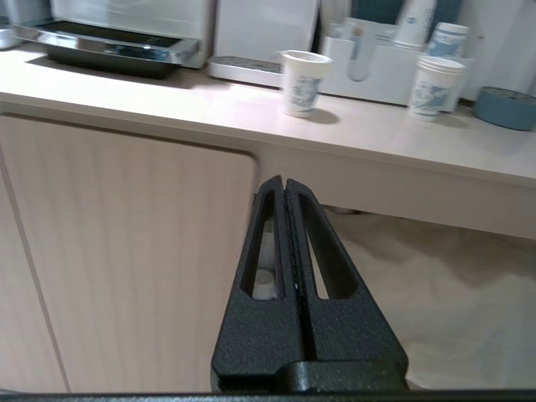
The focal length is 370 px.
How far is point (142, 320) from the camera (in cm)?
77.2
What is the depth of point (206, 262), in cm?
65.8
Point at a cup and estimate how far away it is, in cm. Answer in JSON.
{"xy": [305, 66], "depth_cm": 54.0}
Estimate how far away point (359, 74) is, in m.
0.69
